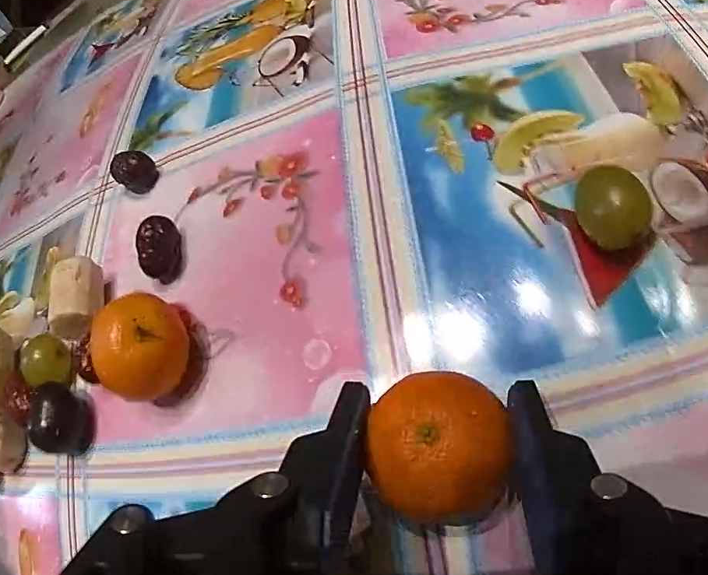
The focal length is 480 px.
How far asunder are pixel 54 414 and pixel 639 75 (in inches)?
10.46

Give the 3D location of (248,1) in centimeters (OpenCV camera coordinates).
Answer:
(-7.8, -18.7, 27.4)

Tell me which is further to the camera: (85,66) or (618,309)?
(85,66)

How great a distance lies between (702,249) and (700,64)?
0.090 m

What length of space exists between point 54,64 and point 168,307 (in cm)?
42.1

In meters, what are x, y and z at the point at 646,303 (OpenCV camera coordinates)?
(0.083, 0.005, 0.118)

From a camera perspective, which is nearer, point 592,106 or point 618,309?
point 618,309

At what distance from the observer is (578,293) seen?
127 millimetres

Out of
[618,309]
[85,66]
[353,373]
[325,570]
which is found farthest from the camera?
[85,66]

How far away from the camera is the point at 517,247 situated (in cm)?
13.9

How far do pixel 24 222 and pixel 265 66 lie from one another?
0.190 metres

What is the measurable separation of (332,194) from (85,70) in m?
0.318

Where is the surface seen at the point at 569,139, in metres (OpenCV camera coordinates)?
(0.074, -0.052, 0.149)

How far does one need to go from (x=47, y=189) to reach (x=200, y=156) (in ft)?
0.463

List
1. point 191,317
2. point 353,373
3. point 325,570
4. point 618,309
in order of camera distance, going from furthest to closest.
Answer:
point 191,317 > point 353,373 > point 618,309 > point 325,570

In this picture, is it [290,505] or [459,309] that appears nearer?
[290,505]

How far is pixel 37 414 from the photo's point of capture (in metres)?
0.158

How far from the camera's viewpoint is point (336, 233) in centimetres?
16.4

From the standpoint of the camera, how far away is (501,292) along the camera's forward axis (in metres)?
0.136

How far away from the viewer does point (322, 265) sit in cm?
16.1

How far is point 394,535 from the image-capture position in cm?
11.9

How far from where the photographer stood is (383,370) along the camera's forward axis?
139 millimetres

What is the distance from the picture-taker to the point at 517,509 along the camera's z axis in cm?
11.0
